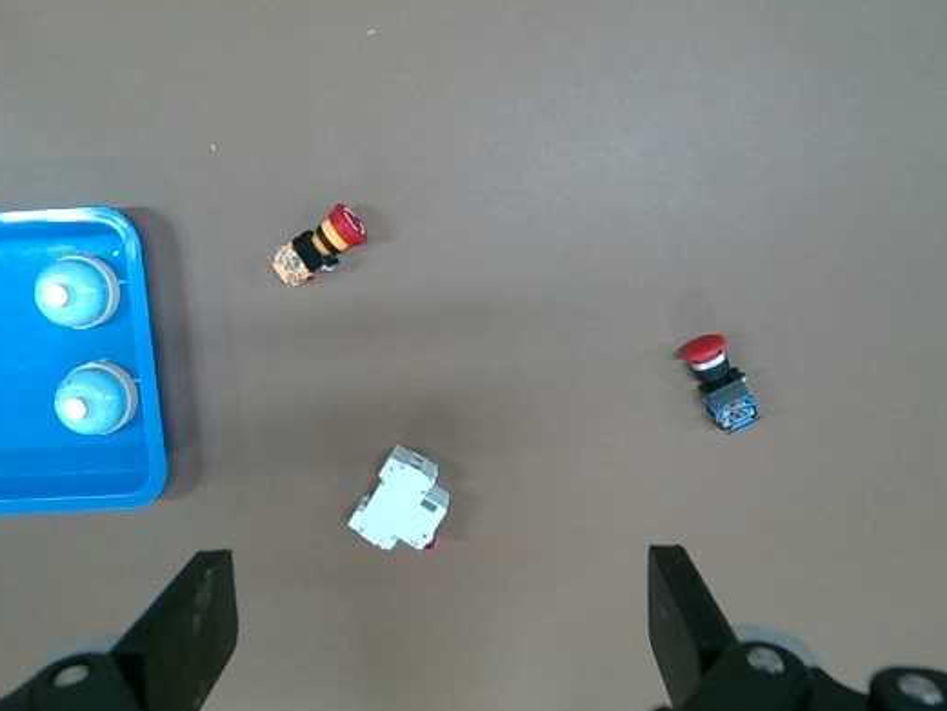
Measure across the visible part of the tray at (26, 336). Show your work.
Actual span ≈ 26.2 cm
Edges: (21, 212), (35, 511)
Span in the image = √((35 − 21)² + (511 − 212)²) = 299 px
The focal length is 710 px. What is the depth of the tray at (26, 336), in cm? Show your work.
Distance = focal length × actual span / span in the image = 710 × 26.2 / 299 = 62.2 cm
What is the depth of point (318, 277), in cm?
60.9
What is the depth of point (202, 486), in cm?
63.8
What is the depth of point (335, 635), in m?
0.651
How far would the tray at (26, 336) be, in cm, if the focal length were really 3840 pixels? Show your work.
Distance = focal length × actual span / span in the image = 3840 × 26.2 / 299 = 336.5 cm
